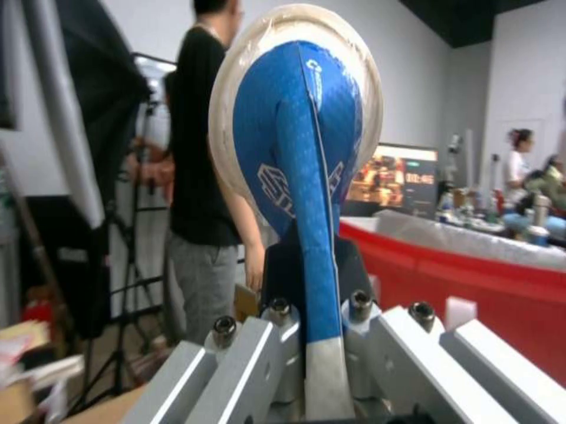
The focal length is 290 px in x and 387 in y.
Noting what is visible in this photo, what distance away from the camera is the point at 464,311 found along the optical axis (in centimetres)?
27.1

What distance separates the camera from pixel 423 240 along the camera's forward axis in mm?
464
